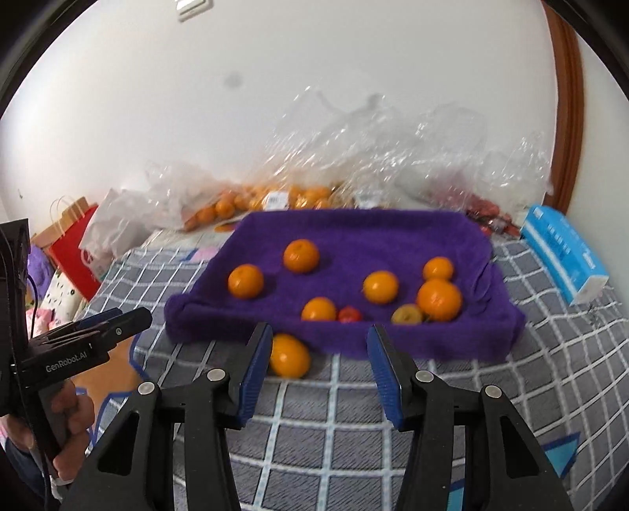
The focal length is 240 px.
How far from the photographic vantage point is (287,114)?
13.34 inches

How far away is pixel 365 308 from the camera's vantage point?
0.239m

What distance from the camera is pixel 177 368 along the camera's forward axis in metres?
0.198

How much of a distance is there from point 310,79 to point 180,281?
41.3 centimetres

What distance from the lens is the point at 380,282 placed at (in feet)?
0.748

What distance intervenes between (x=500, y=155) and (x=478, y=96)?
128mm

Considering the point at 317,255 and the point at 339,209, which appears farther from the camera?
the point at 339,209

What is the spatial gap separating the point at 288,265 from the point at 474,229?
0.817 feet

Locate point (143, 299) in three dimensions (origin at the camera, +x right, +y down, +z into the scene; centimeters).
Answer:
(-26.1, 4.7, 28.8)

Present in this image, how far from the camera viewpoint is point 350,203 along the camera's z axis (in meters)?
0.370

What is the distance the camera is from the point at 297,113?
1.100ft

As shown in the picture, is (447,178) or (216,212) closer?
(447,178)

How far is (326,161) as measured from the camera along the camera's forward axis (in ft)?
1.281

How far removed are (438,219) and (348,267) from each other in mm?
153

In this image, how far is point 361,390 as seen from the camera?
17.8 cm

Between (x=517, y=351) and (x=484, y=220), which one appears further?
(x=484, y=220)

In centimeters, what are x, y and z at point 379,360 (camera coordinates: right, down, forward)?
(2.4, 3.6, 8.7)

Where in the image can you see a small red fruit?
(349, 315)

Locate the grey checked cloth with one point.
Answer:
[315,432]

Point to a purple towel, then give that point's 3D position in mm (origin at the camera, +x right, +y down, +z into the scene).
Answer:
(354,232), at (50, -50, 343)
